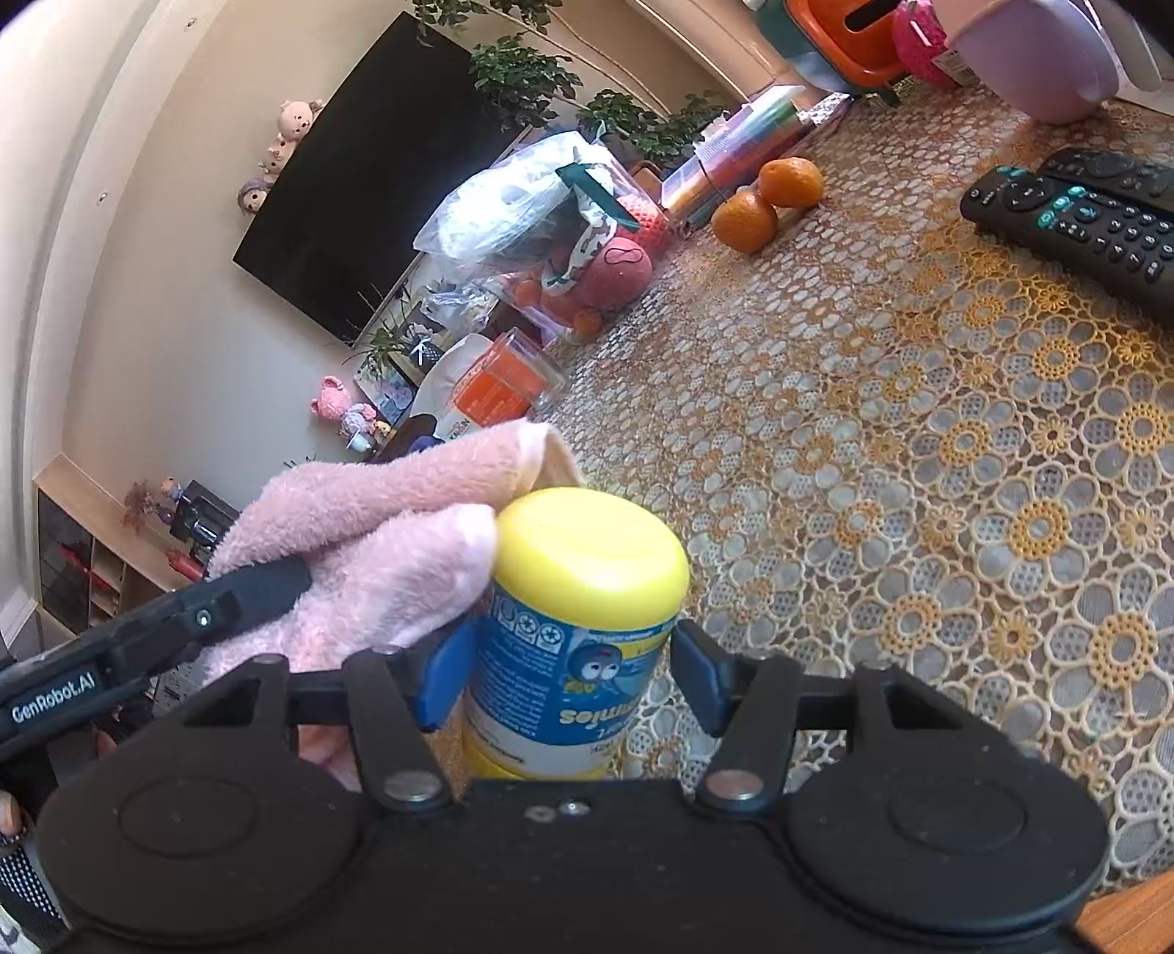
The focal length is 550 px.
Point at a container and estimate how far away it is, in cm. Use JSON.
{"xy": [569, 646], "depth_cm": 11.5}
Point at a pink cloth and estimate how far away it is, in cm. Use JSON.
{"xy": [382, 535], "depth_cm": 13.5}
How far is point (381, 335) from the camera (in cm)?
197.2
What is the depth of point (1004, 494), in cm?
12.8
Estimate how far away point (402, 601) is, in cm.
12.6
